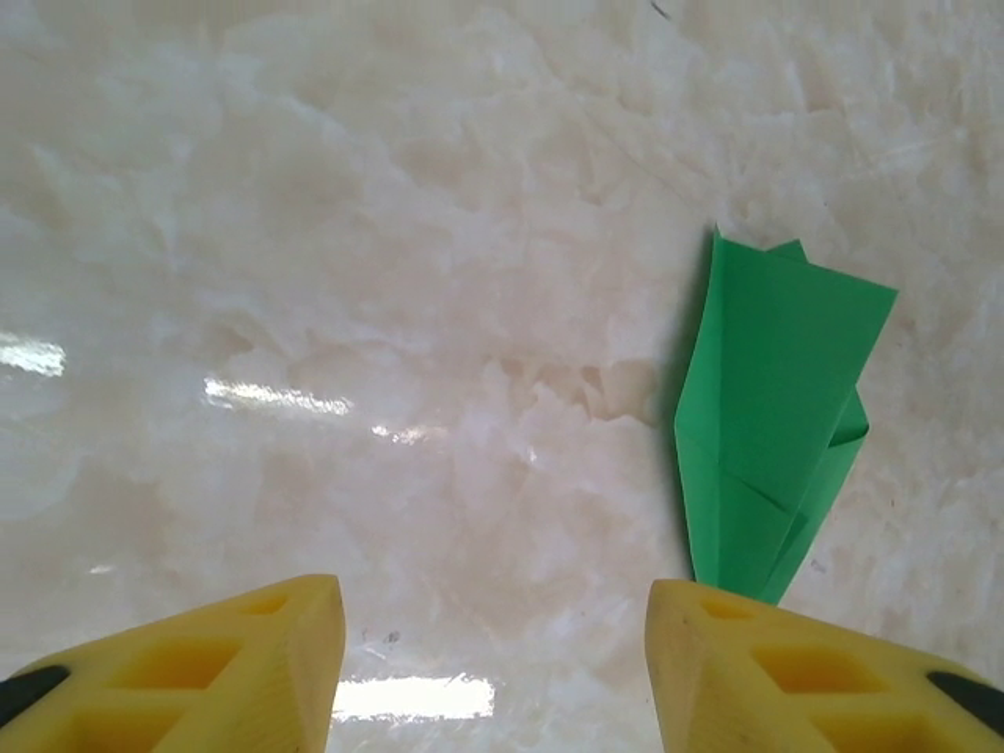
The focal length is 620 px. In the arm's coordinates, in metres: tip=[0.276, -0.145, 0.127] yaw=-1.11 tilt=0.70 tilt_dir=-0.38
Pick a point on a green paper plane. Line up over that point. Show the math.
Green paper plane: at (767, 424)
Where the gripper would land: (301, 487)
Offset right in the image: about 0.186 m
Offset up in the image: about 0.014 m
Image right, in the arm's axes = (cos(yaw), sin(yaw)) = (cos(-1.11), sin(-1.11)) = (0.445, -0.896)
Image up, in the arm's axes = (-sin(yaw), cos(yaw)) = (0.896, 0.445)
Move = offset right * image right + offset up * image up = 0.186 * (0.445, -0.896) + 0.014 * (0.896, 0.445) = (0.095, -0.160) m
New position = tip + move = (0.276, -0.145) + (0.095, -0.160) = (0.371, -0.305) m
Distance to move = sqrt(0.095^2 + (-0.160)^2) = 0.186 m
Lined up before moving (within 0.02 m)? 0.186 >= 0.02, so no
